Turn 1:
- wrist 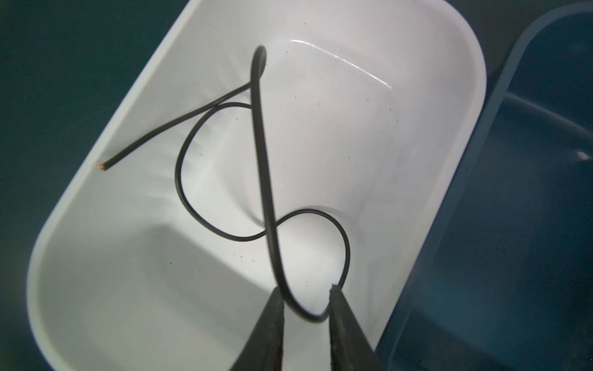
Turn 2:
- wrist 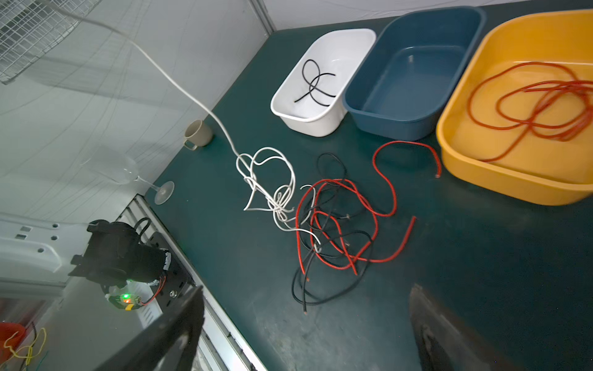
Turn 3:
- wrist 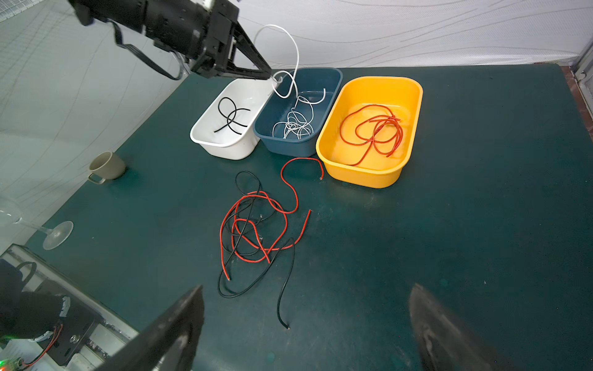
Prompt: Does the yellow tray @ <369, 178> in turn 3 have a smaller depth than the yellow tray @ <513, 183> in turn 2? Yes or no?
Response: no

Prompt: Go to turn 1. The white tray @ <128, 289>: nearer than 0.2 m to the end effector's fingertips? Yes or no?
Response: yes

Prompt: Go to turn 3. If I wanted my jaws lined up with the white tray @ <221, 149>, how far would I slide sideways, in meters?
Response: left 0.188 m

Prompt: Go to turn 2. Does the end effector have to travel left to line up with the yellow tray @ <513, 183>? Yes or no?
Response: no

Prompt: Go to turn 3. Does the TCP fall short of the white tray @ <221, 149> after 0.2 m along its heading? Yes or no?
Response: yes

